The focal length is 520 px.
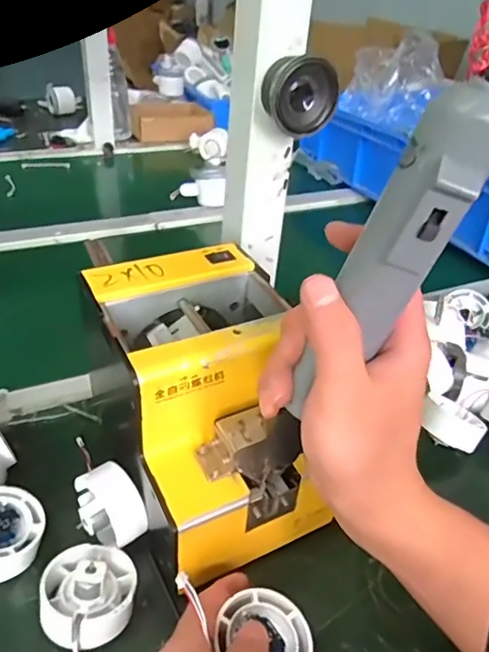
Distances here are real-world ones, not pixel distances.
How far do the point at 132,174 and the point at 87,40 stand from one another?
0.300m

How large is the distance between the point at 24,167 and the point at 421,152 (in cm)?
91.8

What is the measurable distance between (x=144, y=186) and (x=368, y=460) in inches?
41.38

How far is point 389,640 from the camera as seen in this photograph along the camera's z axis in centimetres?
31.9

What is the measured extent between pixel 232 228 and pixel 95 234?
0.372 meters

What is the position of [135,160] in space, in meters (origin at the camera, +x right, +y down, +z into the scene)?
(-0.237, -0.361, 1.136)

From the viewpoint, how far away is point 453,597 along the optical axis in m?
0.241

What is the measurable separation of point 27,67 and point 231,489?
54.04 inches

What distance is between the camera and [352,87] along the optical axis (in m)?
1.029

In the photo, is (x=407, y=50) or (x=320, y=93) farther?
(x=407, y=50)

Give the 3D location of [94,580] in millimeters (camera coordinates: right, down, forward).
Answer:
(-88, 149, 304)

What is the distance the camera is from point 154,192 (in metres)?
1.180

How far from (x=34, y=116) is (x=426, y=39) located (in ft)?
2.880

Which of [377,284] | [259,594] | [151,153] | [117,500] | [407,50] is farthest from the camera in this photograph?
[151,153]

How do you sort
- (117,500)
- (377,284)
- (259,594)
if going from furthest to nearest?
(117,500) → (259,594) → (377,284)

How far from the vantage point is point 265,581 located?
13.61 inches

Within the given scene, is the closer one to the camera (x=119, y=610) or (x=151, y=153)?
(x=119, y=610)

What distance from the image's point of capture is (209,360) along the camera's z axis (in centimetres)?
30.6

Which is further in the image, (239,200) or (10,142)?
(10,142)

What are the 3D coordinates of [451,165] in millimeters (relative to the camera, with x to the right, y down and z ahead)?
(73, -56, 183)

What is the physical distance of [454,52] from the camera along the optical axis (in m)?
2.239

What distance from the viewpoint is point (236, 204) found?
0.439 meters

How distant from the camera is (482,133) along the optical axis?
0.179 m
